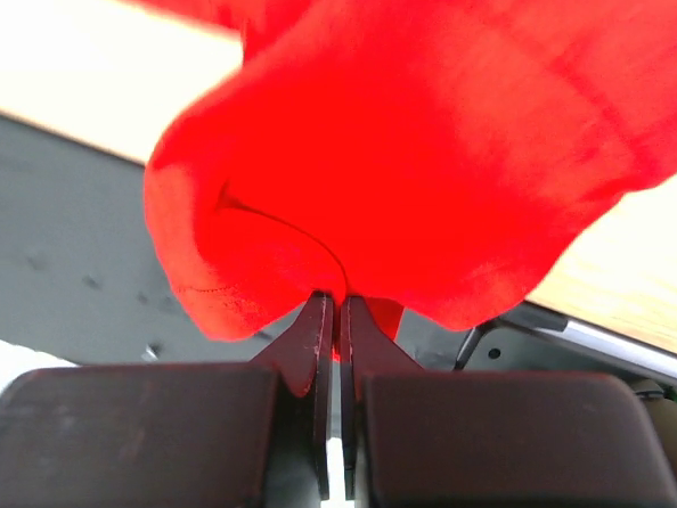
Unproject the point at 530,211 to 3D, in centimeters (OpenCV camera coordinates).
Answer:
(8.4, -1.9, 19.2)

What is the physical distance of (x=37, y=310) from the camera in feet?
0.70

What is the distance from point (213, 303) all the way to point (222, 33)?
10.5 centimetres

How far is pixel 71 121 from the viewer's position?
184 mm

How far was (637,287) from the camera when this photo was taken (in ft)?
0.70

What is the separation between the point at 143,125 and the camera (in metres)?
0.18

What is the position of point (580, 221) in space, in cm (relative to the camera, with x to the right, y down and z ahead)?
(10.8, -1.4, 19.5)

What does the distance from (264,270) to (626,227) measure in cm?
16.5

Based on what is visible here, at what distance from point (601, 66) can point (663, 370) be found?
0.16m

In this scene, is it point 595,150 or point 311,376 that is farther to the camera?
point 595,150

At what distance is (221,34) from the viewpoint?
0.17 metres

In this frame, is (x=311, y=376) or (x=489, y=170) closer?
(x=311, y=376)

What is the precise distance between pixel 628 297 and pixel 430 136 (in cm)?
13.1

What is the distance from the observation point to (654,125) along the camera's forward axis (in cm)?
18.1

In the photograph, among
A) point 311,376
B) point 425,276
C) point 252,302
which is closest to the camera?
point 311,376

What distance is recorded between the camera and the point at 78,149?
0.617 ft

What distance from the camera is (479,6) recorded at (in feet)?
0.54

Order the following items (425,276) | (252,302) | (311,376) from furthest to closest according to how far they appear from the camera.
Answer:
(425,276) > (252,302) > (311,376)

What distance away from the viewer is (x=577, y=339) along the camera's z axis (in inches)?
8.74

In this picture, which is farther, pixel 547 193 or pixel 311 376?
pixel 547 193

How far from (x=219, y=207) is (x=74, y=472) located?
0.15 metres

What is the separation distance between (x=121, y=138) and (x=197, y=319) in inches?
3.24

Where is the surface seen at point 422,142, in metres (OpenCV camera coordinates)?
(0.034, -0.045, 0.181)
